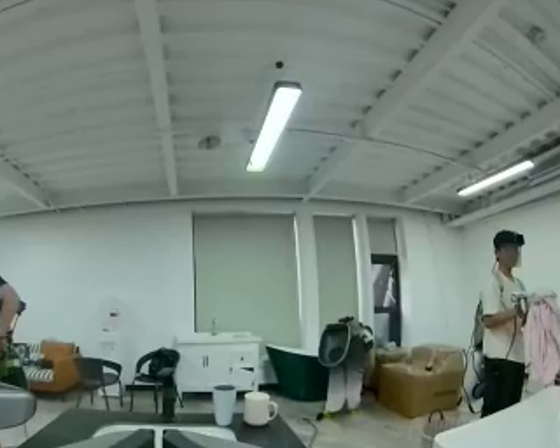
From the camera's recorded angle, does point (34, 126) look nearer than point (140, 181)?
Yes

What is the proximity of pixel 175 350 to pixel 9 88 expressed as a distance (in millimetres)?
3014

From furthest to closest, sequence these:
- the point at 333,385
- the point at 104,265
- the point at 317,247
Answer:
the point at 317,247 → the point at 104,265 → the point at 333,385

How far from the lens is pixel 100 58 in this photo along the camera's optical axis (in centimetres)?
155.6

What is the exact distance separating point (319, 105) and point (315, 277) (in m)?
2.322

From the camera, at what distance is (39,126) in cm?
183.9

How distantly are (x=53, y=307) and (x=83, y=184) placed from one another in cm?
180.6

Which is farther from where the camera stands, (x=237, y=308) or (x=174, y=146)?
(x=237, y=308)

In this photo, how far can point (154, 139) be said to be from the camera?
2600 mm

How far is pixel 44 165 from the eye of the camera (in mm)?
2344

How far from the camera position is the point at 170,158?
264.7 cm

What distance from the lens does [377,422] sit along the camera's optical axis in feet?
7.571

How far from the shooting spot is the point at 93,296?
2831 millimetres

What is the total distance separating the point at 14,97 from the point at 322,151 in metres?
3.185

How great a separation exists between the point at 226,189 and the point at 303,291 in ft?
5.880

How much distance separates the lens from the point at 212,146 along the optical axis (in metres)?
2.319

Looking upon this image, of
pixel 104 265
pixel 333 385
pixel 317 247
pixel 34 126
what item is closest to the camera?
pixel 34 126

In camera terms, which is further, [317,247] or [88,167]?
[317,247]

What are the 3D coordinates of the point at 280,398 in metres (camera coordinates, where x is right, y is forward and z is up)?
(0.155, 2.930, -2.088)

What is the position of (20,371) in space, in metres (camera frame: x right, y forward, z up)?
(-1.573, 0.929, -0.877)

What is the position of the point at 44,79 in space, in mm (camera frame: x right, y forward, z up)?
(-1595, 1471, 1263)

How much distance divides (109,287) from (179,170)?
6.031 feet

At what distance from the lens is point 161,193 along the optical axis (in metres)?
3.432
